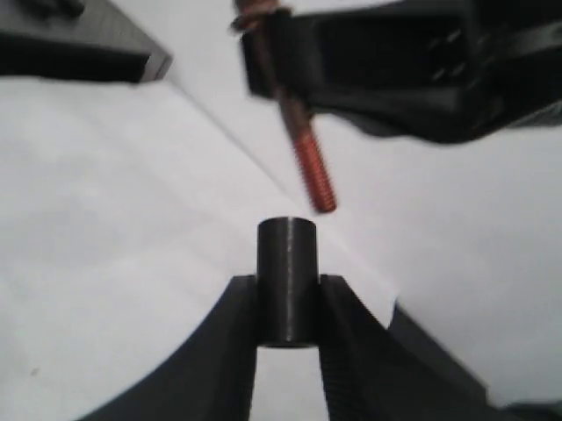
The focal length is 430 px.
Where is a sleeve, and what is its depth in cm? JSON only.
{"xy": [287, 250], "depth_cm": 11.5}
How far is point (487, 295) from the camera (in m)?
0.667
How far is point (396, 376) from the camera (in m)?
0.070
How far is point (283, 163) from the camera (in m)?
0.808
